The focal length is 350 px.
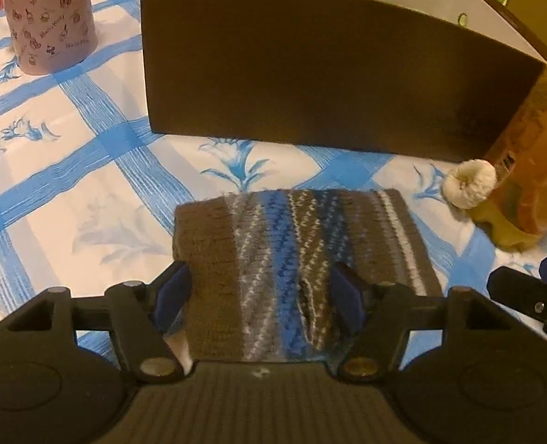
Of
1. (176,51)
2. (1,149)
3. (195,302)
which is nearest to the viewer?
(195,302)

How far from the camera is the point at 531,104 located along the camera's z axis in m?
0.176

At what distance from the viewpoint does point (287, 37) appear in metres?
0.168

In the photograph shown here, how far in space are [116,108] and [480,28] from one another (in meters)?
0.399

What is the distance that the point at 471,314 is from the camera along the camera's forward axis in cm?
8.5

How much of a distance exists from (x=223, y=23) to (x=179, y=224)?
0.108 metres

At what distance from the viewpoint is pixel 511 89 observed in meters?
0.195

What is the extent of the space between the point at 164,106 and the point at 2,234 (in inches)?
5.30

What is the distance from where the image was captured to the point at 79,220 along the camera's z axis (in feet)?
0.595

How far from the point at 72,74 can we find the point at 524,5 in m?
0.674

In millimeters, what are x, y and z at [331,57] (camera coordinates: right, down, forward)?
(34, -93, 179)

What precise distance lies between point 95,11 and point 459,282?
450 mm

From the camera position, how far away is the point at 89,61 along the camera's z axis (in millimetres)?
259

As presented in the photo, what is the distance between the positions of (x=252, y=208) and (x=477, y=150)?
0.207m

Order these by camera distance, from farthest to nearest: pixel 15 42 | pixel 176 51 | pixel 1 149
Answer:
1. pixel 15 42
2. pixel 1 149
3. pixel 176 51

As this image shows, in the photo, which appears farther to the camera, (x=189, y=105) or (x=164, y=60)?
(x=189, y=105)

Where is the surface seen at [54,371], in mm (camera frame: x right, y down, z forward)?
(-42, 31, 53)

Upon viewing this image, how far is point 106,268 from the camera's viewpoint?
0.562ft

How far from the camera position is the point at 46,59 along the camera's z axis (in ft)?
0.766

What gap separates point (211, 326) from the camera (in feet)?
0.485

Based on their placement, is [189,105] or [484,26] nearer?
[189,105]

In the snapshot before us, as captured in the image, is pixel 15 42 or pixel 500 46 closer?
pixel 500 46

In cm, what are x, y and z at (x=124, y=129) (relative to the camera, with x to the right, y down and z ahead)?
(-10.6, -6.4, 22.3)
